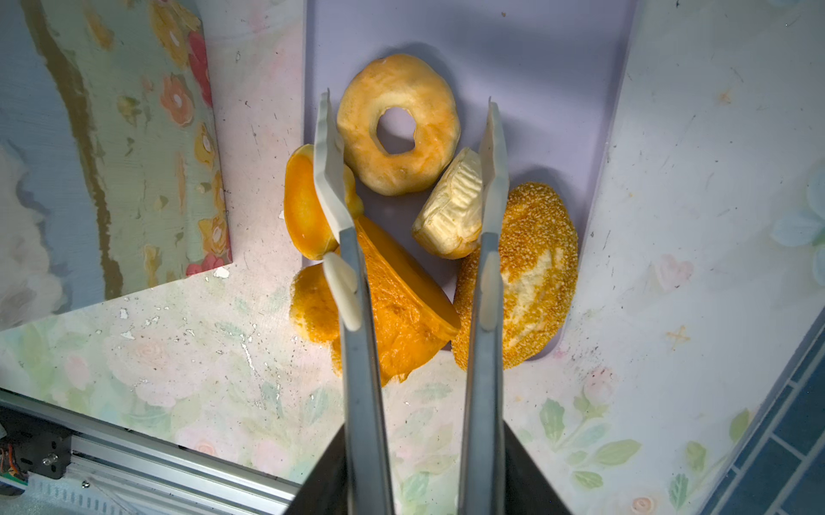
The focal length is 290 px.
How far forward until the jaws are level with the orange bun at (303,205)?
1: 17.6 cm
2: 4.9 cm
3: 9.3 cm
4: 2.6 cm
1
From the gripper's perspective, how far above or below its aim is the pale wedge at (450,213)?
1: down 2.9 cm
2: up 2.9 cm
2
Can you see if the pale wedge at (450,213) is left of the fingertips?
1: No
2: Yes
1
what depth is the seeded loaf at (531,276) at
1: 59.7 cm
2: 37.0 cm
3: 22.9 cm
4: 96.3 cm
3
In the eye-in-hand camera, how far vertically is the doughnut at (439,133) from the gripper's approach line?
1: up 7.4 cm
2: down 7.4 cm
1
